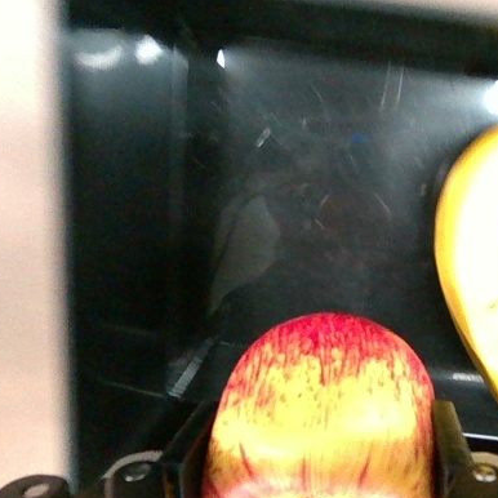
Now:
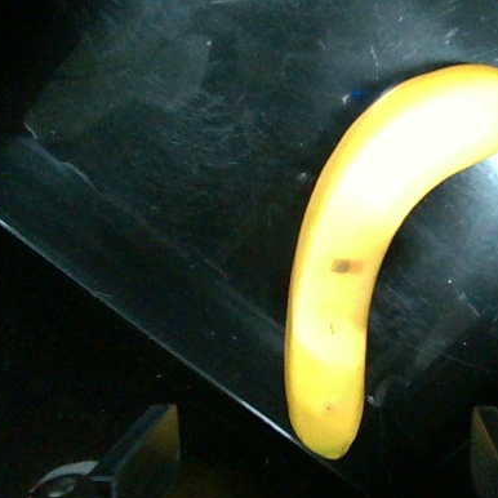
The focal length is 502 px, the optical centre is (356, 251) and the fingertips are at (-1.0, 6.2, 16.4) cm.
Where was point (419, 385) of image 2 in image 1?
out of view
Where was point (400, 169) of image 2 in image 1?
[490, 226]
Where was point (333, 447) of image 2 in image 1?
out of view
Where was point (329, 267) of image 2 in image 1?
[484, 311]
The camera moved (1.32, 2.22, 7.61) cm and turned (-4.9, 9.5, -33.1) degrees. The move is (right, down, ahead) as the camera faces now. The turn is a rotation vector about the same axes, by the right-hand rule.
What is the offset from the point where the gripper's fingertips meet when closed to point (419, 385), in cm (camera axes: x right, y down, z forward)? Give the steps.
In image 1: out of view, so can't triangulate
Estimated depth ≈ 24.8 cm
Right of the camera = (x − centre x) × depth / focal length = (419 − 356) × 24.8 / 502 = 3.1 cm
Down from the camera = (y − centre y) × depth / focal length = (385 − 251) × 24.8 / 502 = 6.6 cm
Offset = (right, down, depth) − fingertips = (3.1, 6.6, 24.8) − (-1.0, 6.2, 16.4) = (4.1, 0.4, 8.4) cm
Between the fingers? no
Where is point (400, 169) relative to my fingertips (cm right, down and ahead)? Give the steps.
In image 1: (490, 226)
Lens distortion: small
With the camera's turn undone = (490, 226) rotated by (4.9, -9.5, 33.1) degrees = (412, 239)
Parallax in y = 239 − 169 = 70 px
Pixels from centre = 239 − 251 = -12 px
Depth = (focal length × move down − pixels from centre × move ahead) / parallax = (502 × 2.22 − (-12) × 7.61) / 70 = (1114.44 − (-91.32)) / 70 = 1205.76 / 70 = 17.2 cm
Right of the camera = (x − centre x) × depth / focal length = (400 − 356) × 17.2 / 502 = 1.5 cm
Down from the camera = (y − centre y) × depth / focal length = (169 − 251) × 17.2 / 502 = -2.8 cm
Offset = (right, down, depth) − fingertips = (1.5, -2.8, 17.2) − (-1.0, 6.2, 16.4) = (2.5, -9.0, 0.8) cm
Between the fingers? no
